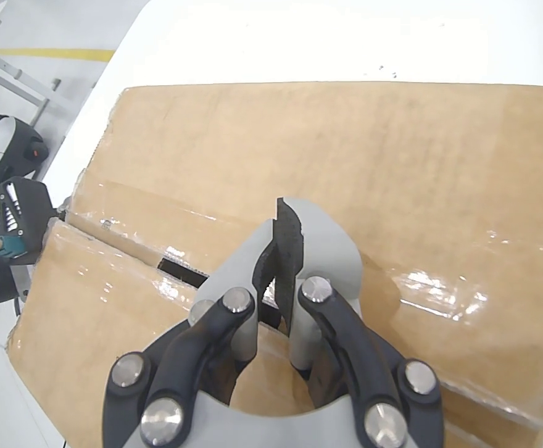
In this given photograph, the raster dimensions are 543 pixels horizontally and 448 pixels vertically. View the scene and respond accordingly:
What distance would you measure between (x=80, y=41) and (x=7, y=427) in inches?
102.85

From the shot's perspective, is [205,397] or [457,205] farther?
[457,205]

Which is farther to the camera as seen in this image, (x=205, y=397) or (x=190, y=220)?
(x=190, y=220)

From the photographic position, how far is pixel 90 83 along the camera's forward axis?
6.450 feet

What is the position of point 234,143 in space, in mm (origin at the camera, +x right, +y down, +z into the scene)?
(-24, -49, 183)

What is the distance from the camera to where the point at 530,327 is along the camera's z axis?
9.7cm

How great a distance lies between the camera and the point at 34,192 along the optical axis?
25.4cm

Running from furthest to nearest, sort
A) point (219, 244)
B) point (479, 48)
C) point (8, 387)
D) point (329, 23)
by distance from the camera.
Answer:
point (8, 387) → point (329, 23) → point (479, 48) → point (219, 244)

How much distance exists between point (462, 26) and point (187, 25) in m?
0.474

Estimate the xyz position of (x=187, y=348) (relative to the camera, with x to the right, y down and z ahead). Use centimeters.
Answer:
(-2.1, 3.1, 7.3)

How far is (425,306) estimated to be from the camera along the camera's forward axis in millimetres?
114

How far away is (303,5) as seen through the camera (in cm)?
42.1

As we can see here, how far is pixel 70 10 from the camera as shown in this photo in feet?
8.746

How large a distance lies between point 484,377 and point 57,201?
0.693 m

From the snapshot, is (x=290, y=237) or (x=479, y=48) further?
(x=479, y=48)

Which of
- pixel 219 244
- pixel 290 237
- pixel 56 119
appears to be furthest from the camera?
pixel 56 119

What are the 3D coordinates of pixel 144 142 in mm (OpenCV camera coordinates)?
(-94, -59, 219)

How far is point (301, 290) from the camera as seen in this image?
86 mm

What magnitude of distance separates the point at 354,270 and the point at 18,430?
198.4 cm

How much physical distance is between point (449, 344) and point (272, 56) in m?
0.430

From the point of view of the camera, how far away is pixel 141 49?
0.606 m

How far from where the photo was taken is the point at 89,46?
217.6 cm

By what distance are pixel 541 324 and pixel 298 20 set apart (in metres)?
0.464
